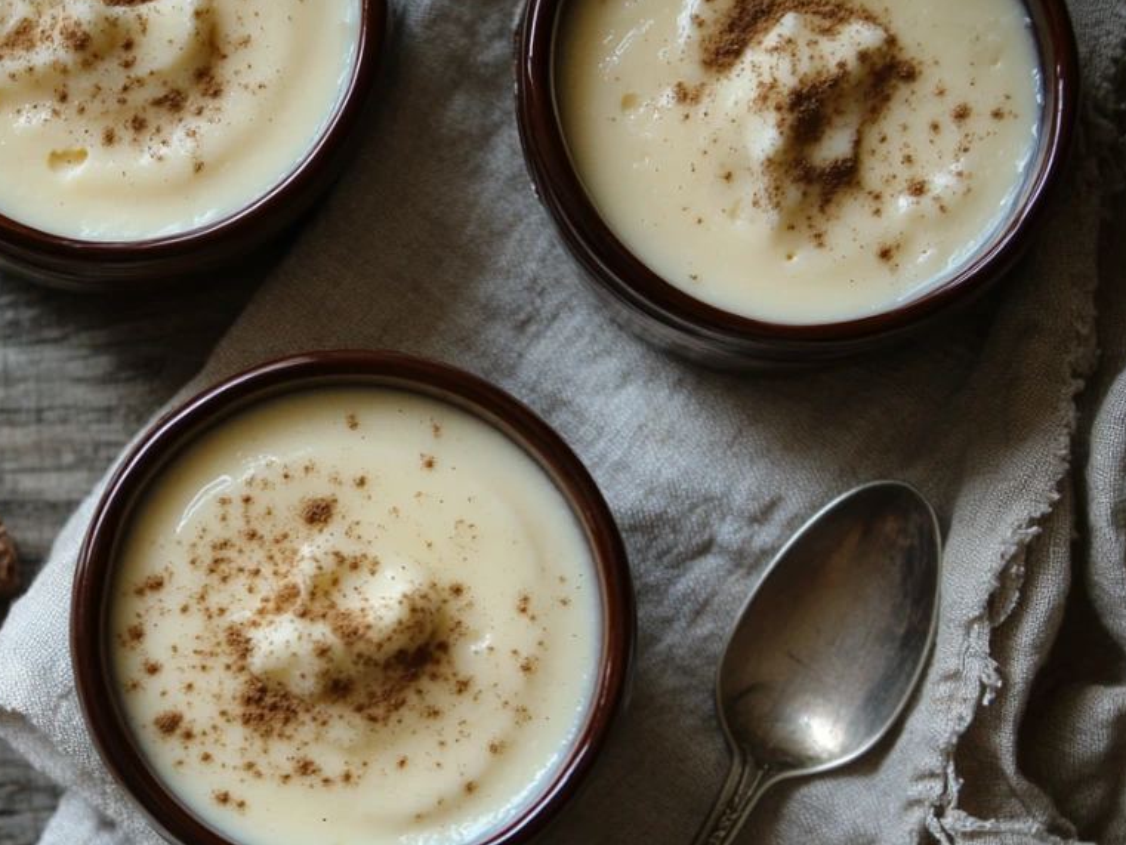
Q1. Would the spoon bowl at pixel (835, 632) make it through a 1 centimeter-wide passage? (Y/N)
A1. N

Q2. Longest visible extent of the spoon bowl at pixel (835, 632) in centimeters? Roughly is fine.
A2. ~5 centimeters

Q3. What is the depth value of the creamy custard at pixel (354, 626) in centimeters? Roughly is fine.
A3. ~36 centimeters

